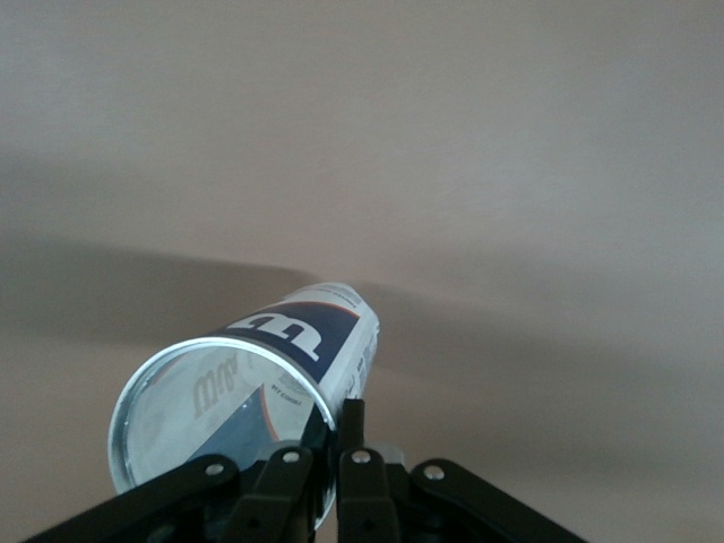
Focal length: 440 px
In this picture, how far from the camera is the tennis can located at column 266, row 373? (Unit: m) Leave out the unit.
0.239
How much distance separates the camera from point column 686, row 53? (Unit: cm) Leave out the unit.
40.4
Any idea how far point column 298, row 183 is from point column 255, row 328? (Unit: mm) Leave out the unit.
210
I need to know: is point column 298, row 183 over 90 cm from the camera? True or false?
False
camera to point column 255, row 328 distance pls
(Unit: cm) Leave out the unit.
17.5
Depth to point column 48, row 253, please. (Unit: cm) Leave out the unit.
33.6
